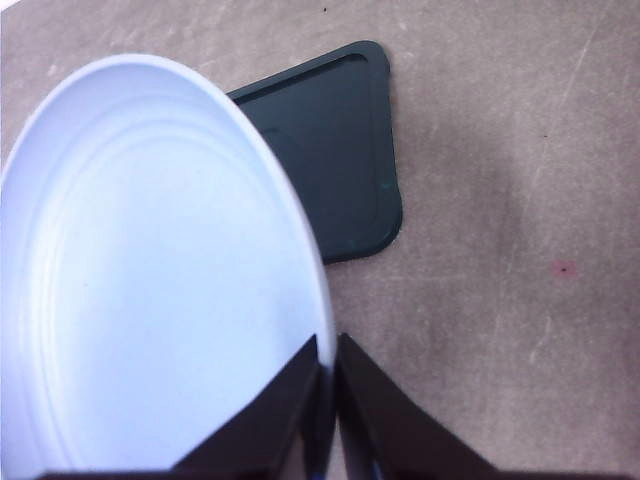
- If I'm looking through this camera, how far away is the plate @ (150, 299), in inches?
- 7.3 in
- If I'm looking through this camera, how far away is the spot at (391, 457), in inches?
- 2.7 in
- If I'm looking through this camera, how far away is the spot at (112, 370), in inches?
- 7.7 in
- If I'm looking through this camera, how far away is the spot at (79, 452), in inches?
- 7.6 in
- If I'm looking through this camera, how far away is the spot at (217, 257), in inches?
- 6.3 in
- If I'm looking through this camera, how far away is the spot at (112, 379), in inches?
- 7.7 in
